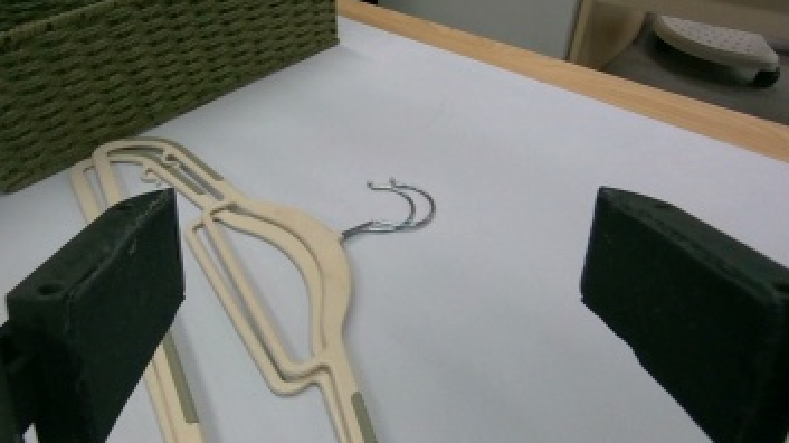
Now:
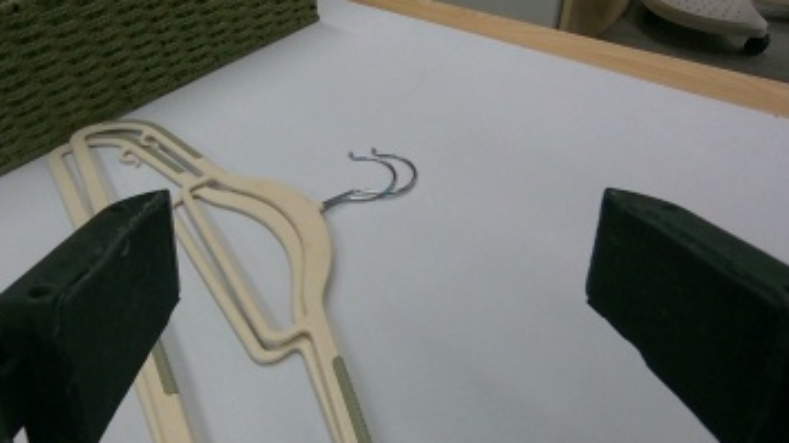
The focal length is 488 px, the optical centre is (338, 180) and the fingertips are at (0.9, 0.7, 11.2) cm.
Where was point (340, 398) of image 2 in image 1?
[359, 434]
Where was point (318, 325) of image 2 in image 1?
[337, 359]
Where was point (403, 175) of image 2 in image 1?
[421, 208]
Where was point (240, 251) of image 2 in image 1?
[260, 279]
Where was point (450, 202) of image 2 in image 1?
[467, 237]
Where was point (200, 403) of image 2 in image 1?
[219, 433]
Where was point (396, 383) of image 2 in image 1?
[414, 422]
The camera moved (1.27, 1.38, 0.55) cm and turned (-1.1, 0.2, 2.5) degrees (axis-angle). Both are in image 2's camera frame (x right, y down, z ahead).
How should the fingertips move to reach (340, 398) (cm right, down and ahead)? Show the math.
In image 1: (359, 434)
Lens distortion: small
Corrected for the turn = (359, 434) rotated by (1.1, -0.2, -2.5) degrees = (368, 421)
Shift in x = 368 - 340 = 28 px
Pixels from centre = 368 - 338 = 30 px
Depth = (focal length × move right - pixels from centre × move ahead) / shift = (488 × 1.27 - 30 × 0.55) / 28 = (619.76 - 16.5) / 28 = 603.26 / 28 = 21.5 cm
Right of the camera = (x - centre x) × depth / focal length = (340 - 338) × 21.5 / 488 = 0.1 cm
Down from the camera = (y - centre y) × depth / focal length = (398 - 180) × 21.5 / 488 = 9.6 cm
Offset = (right, down, depth) - fingertips = (0.1, 9.6, 21.5) - (0.9, 0.7, 11.2) = (-0.8, 8.9, 10.3) cm
Would the fingertips close on that exact spot? no
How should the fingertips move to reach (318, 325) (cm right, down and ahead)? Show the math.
In image 1: (337, 359)
Lens distortion: small
Corrected for the turn = (337, 359) rotated by (1.1, -0.2, -2.5) degrees = (343, 348)
Shift in x = 343 - 318 = 25 px
Pixels from centre = 343 - 338 = 5 px
Depth = (focal length × move right - pixels from centre × move ahead) / shift = (488 × 1.27 - 5 × 0.55) / 25 = (619.76 - 2.75) / 25 = 617.01 / 25 = 24.7 cm
Right of the camera = (x - centre x) × depth / focal length = (318 - 338) × 24.7 / 488 = -1.0 cm
Down from the camera = (y - centre y) × depth / focal length = (325 - 180) × 24.7 / 488 = 7.3 cm
Offset = (right, down, depth) - fingertips = (-1.0, 7.3, 24.7) - (0.9, 0.7, 11.2) = (-1.9, 6.6, 13.5) cm
Would the fingertips close on that exact spot? no
